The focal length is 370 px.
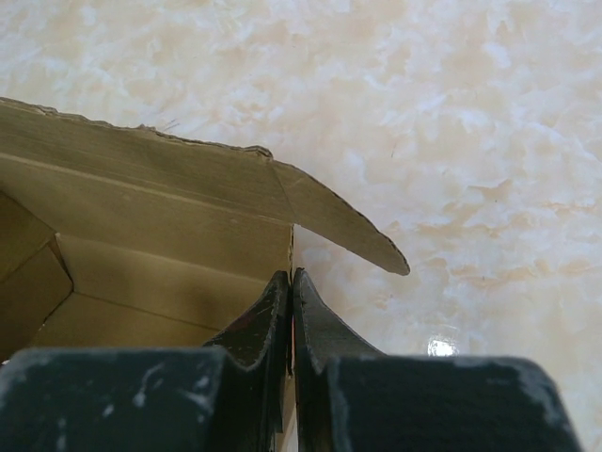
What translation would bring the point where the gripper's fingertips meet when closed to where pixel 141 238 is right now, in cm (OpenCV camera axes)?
(-8.3, -1.5, 5.1)

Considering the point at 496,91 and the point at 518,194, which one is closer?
the point at 518,194

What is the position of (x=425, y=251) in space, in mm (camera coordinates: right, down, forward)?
(81, 15, 241)

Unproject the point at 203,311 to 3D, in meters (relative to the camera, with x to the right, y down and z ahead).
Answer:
(-0.063, 0.053, 0.237)

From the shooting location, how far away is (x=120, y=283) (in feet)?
0.788

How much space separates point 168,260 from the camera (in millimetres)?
216

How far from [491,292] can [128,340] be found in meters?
0.237

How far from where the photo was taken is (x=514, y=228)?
0.237 metres

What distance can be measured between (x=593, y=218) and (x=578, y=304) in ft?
0.185

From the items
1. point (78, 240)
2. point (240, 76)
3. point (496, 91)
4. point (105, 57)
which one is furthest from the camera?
point (105, 57)

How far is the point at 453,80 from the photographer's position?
270 millimetres

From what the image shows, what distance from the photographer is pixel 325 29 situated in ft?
0.969

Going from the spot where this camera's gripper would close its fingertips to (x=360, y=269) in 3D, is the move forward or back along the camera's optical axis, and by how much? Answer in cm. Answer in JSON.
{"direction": "forward", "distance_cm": 9.4}

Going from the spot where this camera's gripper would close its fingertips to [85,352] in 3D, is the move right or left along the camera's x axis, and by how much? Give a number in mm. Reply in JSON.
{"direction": "left", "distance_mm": 16}

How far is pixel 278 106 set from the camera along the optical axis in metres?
0.282

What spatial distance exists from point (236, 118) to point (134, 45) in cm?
12.3

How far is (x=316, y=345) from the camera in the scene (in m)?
0.078

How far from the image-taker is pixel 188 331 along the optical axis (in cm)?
24.4

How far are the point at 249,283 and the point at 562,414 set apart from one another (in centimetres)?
18.8

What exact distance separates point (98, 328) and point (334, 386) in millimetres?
261

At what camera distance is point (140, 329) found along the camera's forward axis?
0.247m

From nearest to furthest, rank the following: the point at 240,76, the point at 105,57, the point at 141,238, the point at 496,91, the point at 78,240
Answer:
the point at 141,238 < the point at 78,240 < the point at 496,91 < the point at 240,76 < the point at 105,57

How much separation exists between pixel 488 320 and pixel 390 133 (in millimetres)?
141

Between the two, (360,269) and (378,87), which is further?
(378,87)

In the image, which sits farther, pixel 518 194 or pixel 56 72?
pixel 56 72

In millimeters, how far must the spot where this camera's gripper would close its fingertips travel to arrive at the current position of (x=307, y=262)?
100

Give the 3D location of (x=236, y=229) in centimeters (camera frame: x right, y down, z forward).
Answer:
(-2.9, 0.0, 16.5)
